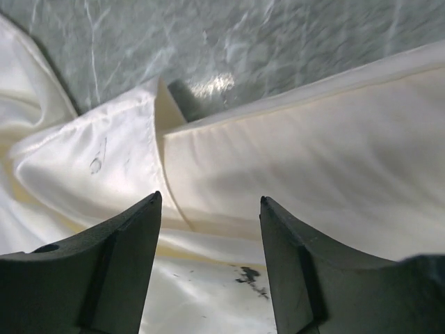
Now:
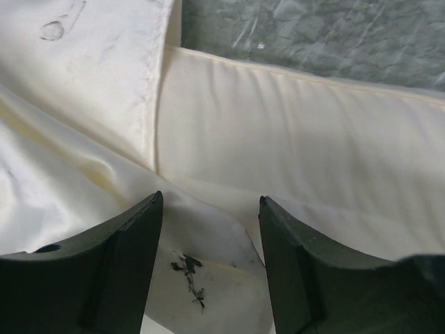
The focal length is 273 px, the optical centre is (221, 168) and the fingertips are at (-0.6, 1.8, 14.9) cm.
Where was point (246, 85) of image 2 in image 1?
[220, 142]
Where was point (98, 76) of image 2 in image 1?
[128, 181]
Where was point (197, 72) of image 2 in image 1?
[182, 150]
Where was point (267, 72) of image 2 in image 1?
[233, 122]
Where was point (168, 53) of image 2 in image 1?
[161, 146]
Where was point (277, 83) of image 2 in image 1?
[242, 128]
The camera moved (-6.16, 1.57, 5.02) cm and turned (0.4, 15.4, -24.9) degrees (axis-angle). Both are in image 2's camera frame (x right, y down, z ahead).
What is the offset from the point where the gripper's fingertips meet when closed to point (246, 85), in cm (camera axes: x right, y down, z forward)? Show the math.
In image 1: (220, 142)
Lens distortion: small
Corrected for the turn = (220, 142) rotated by (-0.4, -15.4, 24.9) degrees = (158, 129)
Shift in x = 158 - 246 = -88 px
Pixels from centre = 158 - 221 = -63 px
Depth = (focal length * move right - pixels from centre * move ahead) / shift = (273 * (-6.16) - (-63) * 5.02) / (-88) = (-1681.68 - (-316.26)) / (-88) = -1365.42 / (-88) = 15.5 cm
Right of the camera = (x - centre x) * depth / focal length = (246 - 221) * 15.5 / 273 = 1.4 cm
Down from the camera = (y - centre y) * depth / focal length = (85 - 168) * 15.5 / 273 = -4.7 cm
Offset = (right, down, depth) - fingertips = (1.4, -4.7, 15.5) - (-0.6, 1.8, 14.9) = (2.0, -6.5, 0.6) cm
Between the fingers? no
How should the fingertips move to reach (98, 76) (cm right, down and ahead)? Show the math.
In image 1: (128, 181)
Lens distortion: small
Corrected for the turn = (128, 181) rotated by (-0.4, -15.4, 24.9) degrees = (41, 121)
Shift in x = 41 - 98 = -57 px
Pixels from centre = 41 - 221 = -180 px
Depth = (focal length * move right - pixels from centre * move ahead) / shift = (273 * (-6.16) - (-180) * 5.02) / (-57) = (-1681.68 - (-903.6)) / (-57) = -778.08 / (-57) = 13.7 cm
Right of the camera = (x - centre x) * depth / focal length = (98 - 221) * 13.7 / 273 = -6.2 cm
Down from the camera = (y - centre y) * depth / focal length = (76 - 168) * 13.7 / 273 = -4.6 cm
Offset = (right, down, depth) - fingertips = (-6.2, -4.6, 13.7) - (-0.6, 1.8, 14.9) = (-5.6, -6.4, -1.2) cm
Between the fingers? no
